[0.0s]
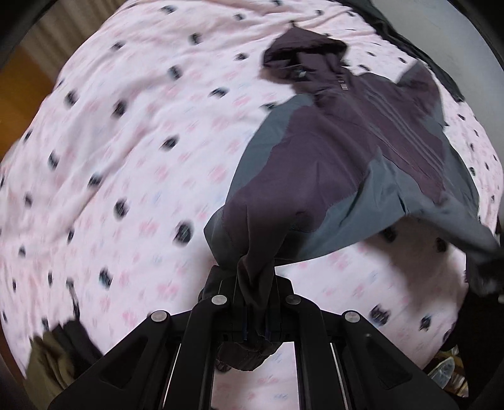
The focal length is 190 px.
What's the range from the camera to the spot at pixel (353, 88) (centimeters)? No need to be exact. 22 cm.
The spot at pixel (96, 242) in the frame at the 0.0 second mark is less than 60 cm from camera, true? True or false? True.
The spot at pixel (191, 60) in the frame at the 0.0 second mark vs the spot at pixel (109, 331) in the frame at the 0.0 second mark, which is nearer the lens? The spot at pixel (109, 331) in the frame at the 0.0 second mark.
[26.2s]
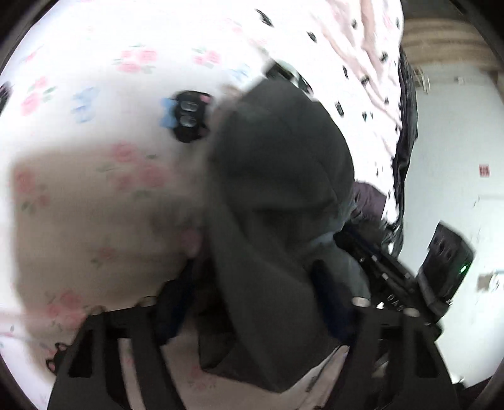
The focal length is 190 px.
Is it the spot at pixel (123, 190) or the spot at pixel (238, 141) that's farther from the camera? The spot at pixel (238, 141).
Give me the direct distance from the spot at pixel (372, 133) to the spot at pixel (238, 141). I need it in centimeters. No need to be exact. 39 cm.
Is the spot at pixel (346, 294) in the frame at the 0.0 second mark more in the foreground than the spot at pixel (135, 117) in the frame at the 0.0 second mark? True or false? True.
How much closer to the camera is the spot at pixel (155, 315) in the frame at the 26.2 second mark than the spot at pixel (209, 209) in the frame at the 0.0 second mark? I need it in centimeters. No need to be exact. 18 cm.
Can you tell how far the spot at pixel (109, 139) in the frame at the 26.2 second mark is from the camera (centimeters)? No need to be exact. 6 cm.
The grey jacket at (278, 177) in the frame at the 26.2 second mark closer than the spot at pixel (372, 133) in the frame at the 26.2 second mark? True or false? True.
